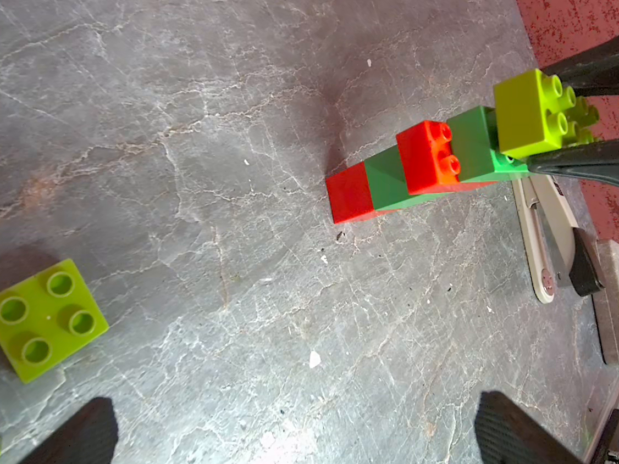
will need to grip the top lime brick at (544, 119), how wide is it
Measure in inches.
1.7

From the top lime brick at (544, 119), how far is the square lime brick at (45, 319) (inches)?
8.4

